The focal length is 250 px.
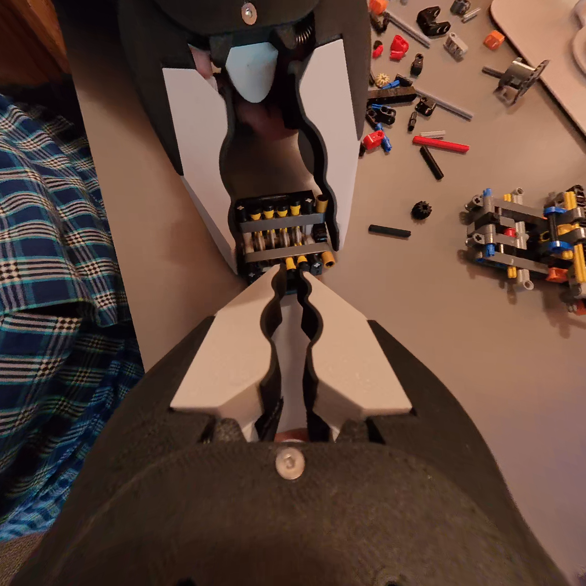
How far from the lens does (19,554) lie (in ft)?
2.295

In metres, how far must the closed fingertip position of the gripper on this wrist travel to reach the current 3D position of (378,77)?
0.197

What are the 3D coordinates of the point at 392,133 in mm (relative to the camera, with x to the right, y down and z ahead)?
(84, -134, 206)

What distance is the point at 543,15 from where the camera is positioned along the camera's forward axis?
25.4 cm

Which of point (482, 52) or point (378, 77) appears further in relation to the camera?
point (482, 52)

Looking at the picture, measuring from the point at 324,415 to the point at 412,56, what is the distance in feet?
1.039

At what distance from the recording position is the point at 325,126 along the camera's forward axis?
4.85 inches

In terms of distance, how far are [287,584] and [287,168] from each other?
207mm

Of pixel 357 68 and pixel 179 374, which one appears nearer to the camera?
pixel 179 374

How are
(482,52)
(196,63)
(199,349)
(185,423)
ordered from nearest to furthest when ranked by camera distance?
1. (185,423)
2. (199,349)
3. (196,63)
4. (482,52)

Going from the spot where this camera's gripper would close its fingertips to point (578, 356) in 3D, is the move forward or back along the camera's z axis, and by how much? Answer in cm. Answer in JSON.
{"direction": "forward", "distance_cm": 2.4}

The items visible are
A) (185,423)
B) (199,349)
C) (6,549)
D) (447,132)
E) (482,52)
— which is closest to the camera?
(185,423)

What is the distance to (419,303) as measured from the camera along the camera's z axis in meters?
0.175

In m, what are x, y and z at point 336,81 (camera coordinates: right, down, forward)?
(0.020, -0.099, 0.115)

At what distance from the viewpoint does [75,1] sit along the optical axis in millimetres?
204

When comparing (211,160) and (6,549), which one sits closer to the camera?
(211,160)

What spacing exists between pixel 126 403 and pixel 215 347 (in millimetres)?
27

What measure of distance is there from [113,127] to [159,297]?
0.136 m

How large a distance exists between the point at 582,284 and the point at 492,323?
5.7cm

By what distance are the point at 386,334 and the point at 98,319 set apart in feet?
0.457

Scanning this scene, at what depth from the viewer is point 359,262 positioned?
0.584ft

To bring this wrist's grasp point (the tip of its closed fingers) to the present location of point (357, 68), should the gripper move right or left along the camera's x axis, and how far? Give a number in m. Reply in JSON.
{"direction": "right", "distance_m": 0.029}

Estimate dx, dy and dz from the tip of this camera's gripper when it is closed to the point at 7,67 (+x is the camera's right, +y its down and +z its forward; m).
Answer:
(-0.557, -0.424, 0.327)

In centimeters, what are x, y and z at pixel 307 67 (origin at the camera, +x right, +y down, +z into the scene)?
(0.7, -10.1, 11.1)

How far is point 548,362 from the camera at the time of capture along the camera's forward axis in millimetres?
173

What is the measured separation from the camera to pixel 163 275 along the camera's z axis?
0.162 m

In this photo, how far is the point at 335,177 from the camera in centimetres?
13.6
